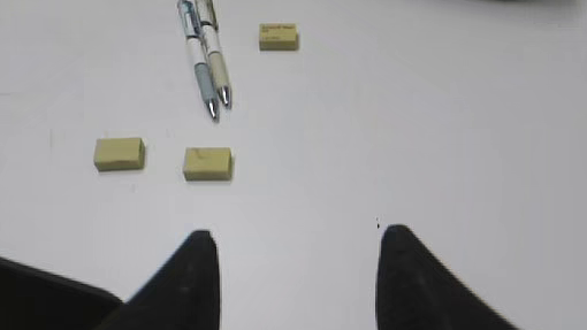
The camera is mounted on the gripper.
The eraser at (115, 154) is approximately 22 mm in width.
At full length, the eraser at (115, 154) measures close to 33 mm.
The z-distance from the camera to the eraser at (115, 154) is 389 mm.
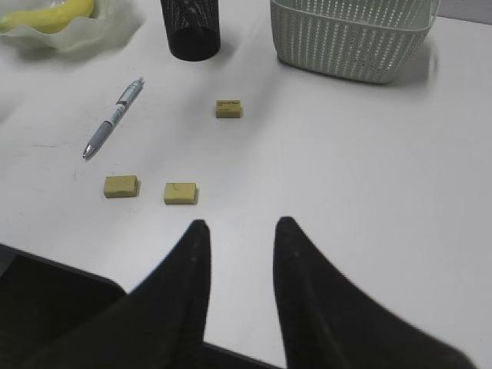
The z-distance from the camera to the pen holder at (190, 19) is 488 mm.
